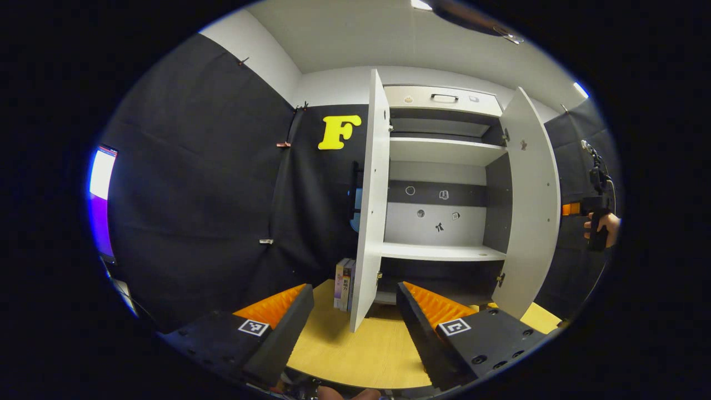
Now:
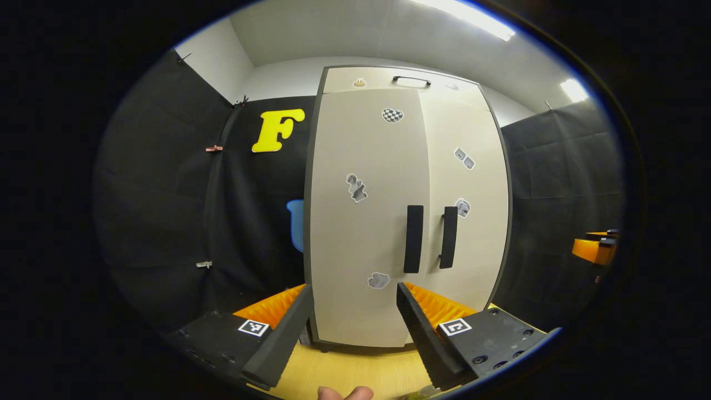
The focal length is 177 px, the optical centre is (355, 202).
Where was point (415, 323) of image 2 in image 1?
on the gripper
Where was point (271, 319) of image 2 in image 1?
on the gripper
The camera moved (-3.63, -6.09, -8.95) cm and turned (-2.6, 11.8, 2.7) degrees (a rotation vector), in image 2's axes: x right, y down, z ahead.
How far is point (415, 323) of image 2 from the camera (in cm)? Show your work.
In image 1: it moves with the camera, so can't triangulate
Depth by eye ≈ 8.3 cm
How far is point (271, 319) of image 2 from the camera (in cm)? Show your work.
In image 1: it moves with the camera, so can't triangulate
Depth by eye ≈ 7.7 cm
